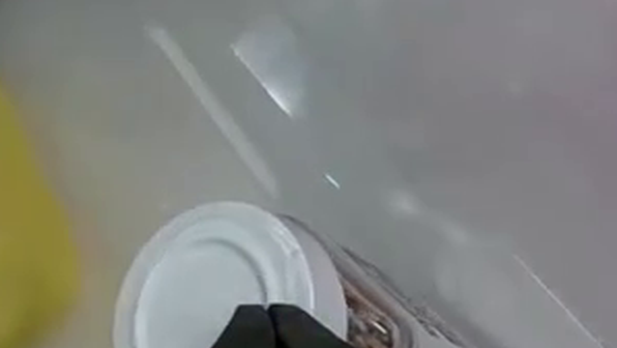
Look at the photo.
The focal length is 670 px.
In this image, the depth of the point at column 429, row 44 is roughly 9.1 inches.
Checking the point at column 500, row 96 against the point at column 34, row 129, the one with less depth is the point at column 500, row 96.
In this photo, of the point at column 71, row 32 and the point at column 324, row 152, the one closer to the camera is the point at column 324, row 152.
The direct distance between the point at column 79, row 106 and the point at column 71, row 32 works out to 1.8 inches.
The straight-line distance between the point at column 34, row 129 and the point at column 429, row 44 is 7.6 inches.
